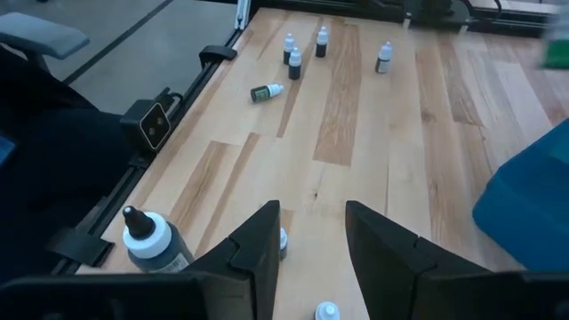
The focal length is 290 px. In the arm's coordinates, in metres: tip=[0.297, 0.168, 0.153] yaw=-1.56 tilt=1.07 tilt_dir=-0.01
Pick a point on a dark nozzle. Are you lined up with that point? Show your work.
Dark nozzle: pixel (139, 222)
Where the gripper would land, going straight down: (291, 317)
Gap right in the image ~ -0.097 m
Gap up in the image ~ 0.029 m
Image right, in the arm's axes = (cos(yaw), sin(yaw)) = (cos(-1.56), sin(-1.56)) = (0.011, -1.000)
Image up, in the arm's axes = (-sin(yaw), cos(yaw)) = (1.000, 0.011)
Move = gap right * image right + gap up * image up = -0.097 * (0.011, -1.000) + 0.029 * (1.000, 0.011) = (0.028, 0.097) m
New position = tip + move = (0.297, 0.168) + (0.028, 0.097) = (0.325, 0.265) m
Distance to move = sqrt(0.028**2 + 0.097**2) = 0.101 m
Lined up (within 0.02 m)? 0.101 >= 0.02, so no
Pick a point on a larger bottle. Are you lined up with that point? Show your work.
Larger bottle: pixel (158, 252)
Where the gripper would land, going straight down: (291, 317)
Gap right in the image ~ -0.090 m
Gap up in the image ~ 0.020 m
Image right, in the arm's axes = (cos(yaw), sin(yaw)) = (cos(-1.56), sin(-1.56)) = (0.011, -1.000)
Image up, in the arm's axes = (-sin(yaw), cos(yaw)) = (1.000, 0.011)
Move = gap right * image right + gap up * image up = -0.090 * (0.011, -1.000) + 0.020 * (1.000, 0.011) = (0.019, 0.090) m
New position = tip + move = (0.297, 0.168) + (0.019, 0.090) = (0.316, 0.258) m
Distance to move = sqrt(0.019**2 + 0.090**2) = 0.092 m
Lined up (within 0.02 m)? 0.092 >= 0.02, so no
